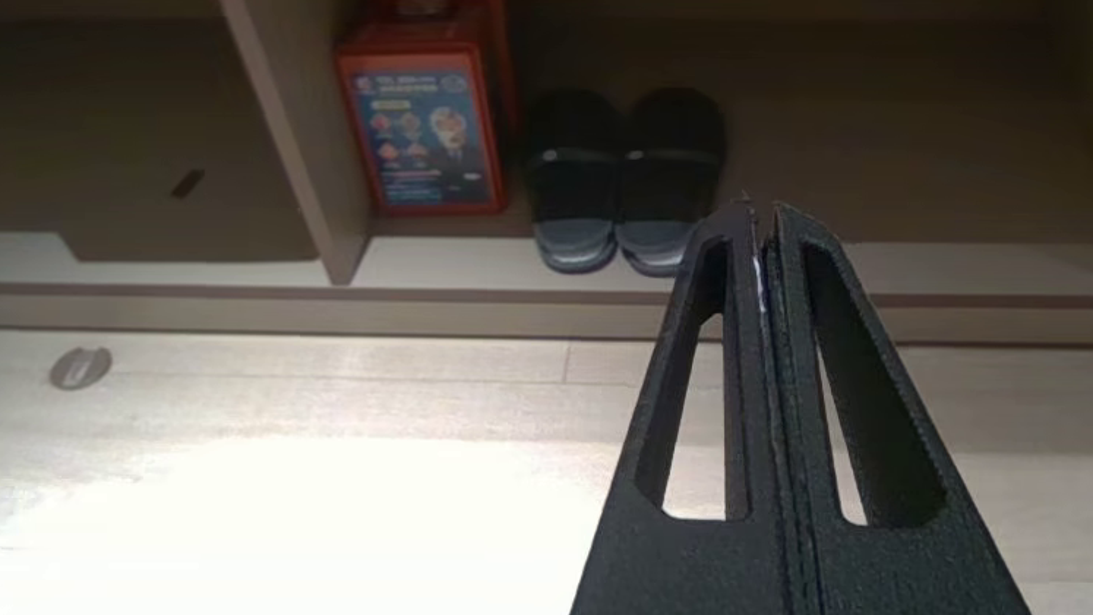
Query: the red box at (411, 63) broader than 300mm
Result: No
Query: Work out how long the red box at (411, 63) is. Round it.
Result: 0.20m
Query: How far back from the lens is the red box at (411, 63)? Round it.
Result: 0.88m
